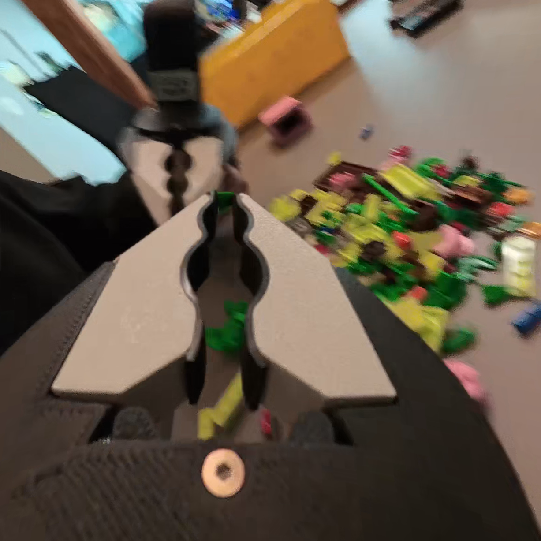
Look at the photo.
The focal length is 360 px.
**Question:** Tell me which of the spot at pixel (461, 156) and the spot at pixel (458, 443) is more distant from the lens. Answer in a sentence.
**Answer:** Of the spot at pixel (461, 156) and the spot at pixel (458, 443), the more remote from the camera is the spot at pixel (461, 156).

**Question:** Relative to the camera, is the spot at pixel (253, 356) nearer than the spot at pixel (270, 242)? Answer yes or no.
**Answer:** Yes.

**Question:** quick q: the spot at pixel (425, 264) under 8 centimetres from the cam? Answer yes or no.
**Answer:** No.

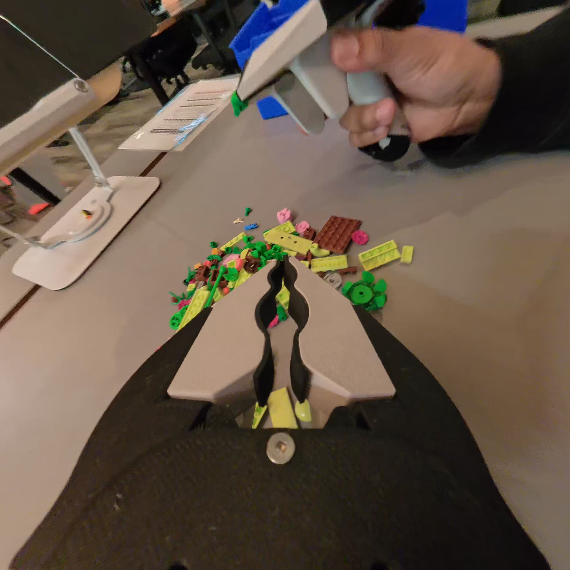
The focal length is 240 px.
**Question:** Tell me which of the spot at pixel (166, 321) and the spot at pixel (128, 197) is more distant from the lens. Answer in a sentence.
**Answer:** Of the spot at pixel (166, 321) and the spot at pixel (128, 197), the more remote from the camera is the spot at pixel (128, 197).

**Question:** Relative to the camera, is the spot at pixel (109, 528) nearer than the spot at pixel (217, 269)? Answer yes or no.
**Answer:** Yes.

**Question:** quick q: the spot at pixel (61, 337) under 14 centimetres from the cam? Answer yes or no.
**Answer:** No.

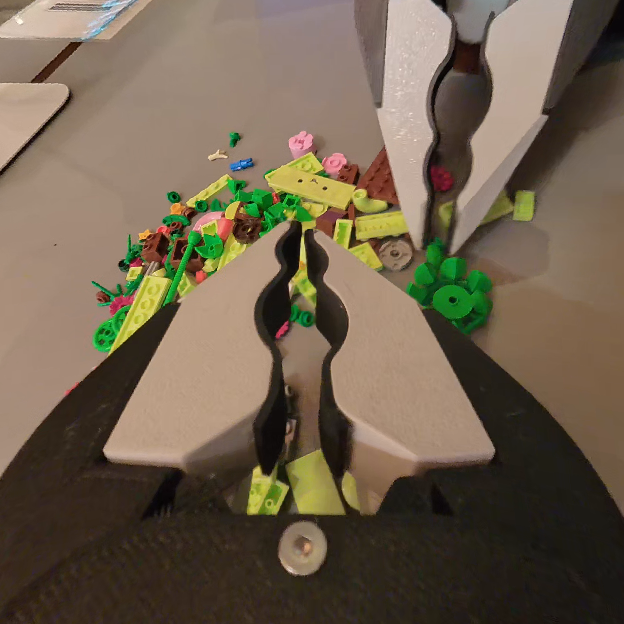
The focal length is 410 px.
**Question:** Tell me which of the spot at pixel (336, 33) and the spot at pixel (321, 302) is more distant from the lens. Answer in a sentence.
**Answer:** Of the spot at pixel (336, 33) and the spot at pixel (321, 302), the more remote from the camera is the spot at pixel (336, 33).

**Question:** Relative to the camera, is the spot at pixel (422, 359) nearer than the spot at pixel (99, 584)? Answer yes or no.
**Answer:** No.

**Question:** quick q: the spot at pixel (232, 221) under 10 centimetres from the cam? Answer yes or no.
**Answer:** No.

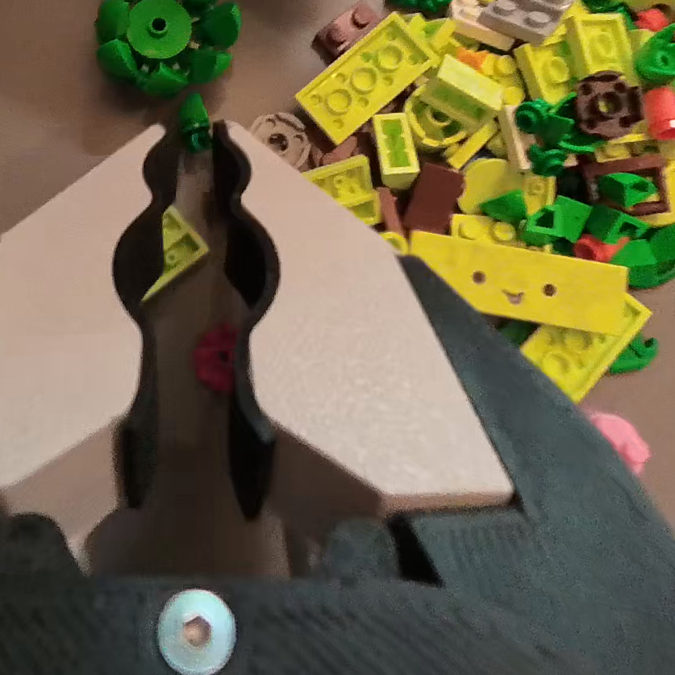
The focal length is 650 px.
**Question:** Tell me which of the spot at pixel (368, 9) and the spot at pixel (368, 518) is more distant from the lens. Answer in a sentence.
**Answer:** Of the spot at pixel (368, 9) and the spot at pixel (368, 518), the more remote from the camera is the spot at pixel (368, 9).

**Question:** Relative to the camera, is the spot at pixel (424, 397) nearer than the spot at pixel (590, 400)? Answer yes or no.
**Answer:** Yes.

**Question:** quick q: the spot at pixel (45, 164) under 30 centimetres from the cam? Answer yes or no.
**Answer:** Yes.

